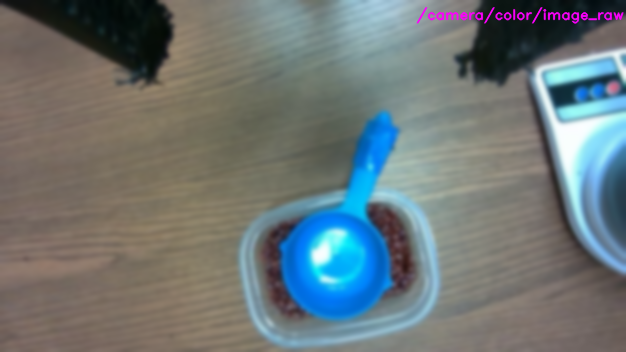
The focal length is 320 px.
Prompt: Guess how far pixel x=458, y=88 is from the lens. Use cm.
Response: Pixel x=458, y=88 appears at a camera distance of 33.2 cm.

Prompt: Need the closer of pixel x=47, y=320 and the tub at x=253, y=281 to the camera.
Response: Of the two, pixel x=47, y=320 and the tub at x=253, y=281, the one nearest the camera is the tub at x=253, y=281.

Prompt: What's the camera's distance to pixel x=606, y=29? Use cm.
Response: Seen from the camera, pixel x=606, y=29 lies at a depth of 32.1 cm.

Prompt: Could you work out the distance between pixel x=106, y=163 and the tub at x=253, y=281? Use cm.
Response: The segment joining pixel x=106, y=163 and the tub at x=253, y=281 has a length of 23.6 cm.

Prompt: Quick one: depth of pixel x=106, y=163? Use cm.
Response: Pixel x=106, y=163 appears at a camera distance of 36.4 cm.

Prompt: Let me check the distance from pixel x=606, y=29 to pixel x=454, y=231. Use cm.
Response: A straight line from pixel x=606, y=29 to pixel x=454, y=231 would be 25.8 cm long.

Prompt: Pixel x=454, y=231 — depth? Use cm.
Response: The depth at pixel x=454, y=231 is 32.1 cm.

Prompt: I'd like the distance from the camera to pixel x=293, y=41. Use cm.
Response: Relative to the camera, pixel x=293, y=41 sits at a depth of 35.4 cm.

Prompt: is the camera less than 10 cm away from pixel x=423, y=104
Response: No

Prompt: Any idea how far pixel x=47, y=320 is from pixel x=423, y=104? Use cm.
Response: The estimated distance from pixel x=423, y=104 to pixel x=47, y=320 is 48.1 cm.

